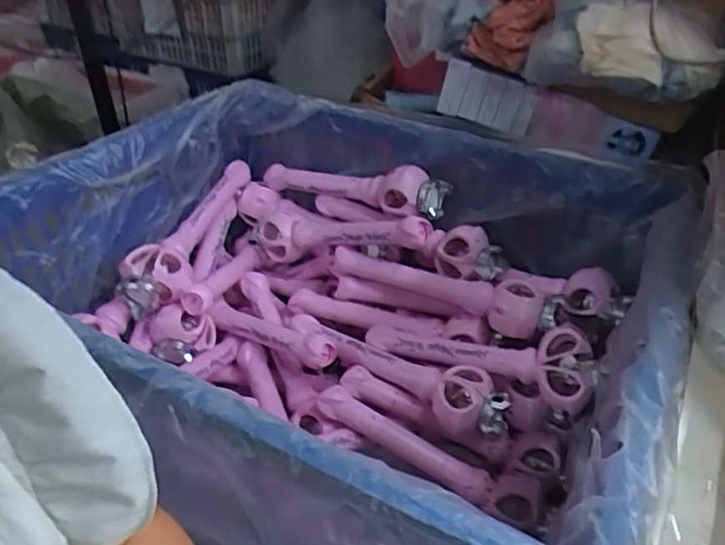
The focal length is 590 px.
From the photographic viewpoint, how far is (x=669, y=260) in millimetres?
674

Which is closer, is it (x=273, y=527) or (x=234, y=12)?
(x=273, y=527)

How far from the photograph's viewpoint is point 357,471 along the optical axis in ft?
1.397

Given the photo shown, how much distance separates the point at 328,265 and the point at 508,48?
450 millimetres

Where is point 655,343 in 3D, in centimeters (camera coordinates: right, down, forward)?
(25.5, 6.2, 51.2)

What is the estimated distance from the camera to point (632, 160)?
0.817 metres

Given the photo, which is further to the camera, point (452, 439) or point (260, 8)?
point (260, 8)

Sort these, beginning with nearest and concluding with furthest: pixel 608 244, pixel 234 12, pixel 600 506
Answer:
1. pixel 600 506
2. pixel 608 244
3. pixel 234 12

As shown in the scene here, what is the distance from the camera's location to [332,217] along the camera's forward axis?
1041 millimetres

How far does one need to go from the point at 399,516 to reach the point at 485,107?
677 millimetres

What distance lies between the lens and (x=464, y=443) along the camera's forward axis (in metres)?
0.848

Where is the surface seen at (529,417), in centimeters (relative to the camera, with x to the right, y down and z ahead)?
(23.8, 20.7, 83.9)

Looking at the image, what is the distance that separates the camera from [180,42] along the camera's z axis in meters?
1.881

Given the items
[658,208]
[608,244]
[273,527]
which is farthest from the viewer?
[608,244]

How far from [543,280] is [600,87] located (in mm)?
290

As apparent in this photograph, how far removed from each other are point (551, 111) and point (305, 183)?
0.425 m

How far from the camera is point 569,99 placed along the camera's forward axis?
82.7 centimetres

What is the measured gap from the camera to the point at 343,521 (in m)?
0.427

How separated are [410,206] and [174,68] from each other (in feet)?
4.446

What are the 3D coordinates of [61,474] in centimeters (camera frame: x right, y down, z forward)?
(-11.4, 7.6, 22.2)

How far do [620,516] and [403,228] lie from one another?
535 millimetres

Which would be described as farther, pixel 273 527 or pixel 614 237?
pixel 614 237

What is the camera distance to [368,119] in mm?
928
